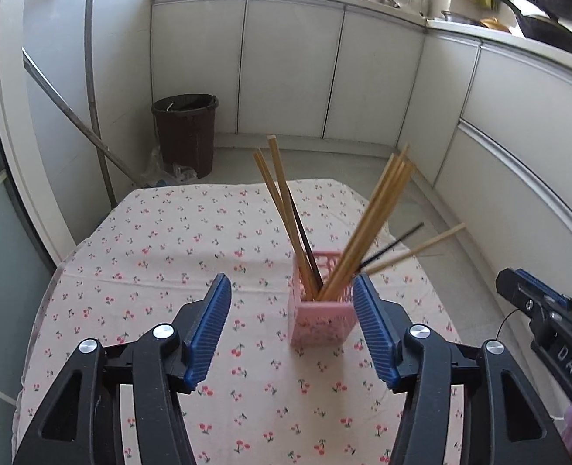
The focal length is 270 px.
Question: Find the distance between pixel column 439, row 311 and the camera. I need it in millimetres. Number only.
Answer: 359

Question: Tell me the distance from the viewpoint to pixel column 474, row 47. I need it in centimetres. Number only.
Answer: 60.7

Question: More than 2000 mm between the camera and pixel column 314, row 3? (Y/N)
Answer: N

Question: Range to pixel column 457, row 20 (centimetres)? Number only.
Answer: 70.2

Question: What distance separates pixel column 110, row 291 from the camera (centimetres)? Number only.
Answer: 32.7

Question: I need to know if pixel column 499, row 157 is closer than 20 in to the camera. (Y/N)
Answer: N

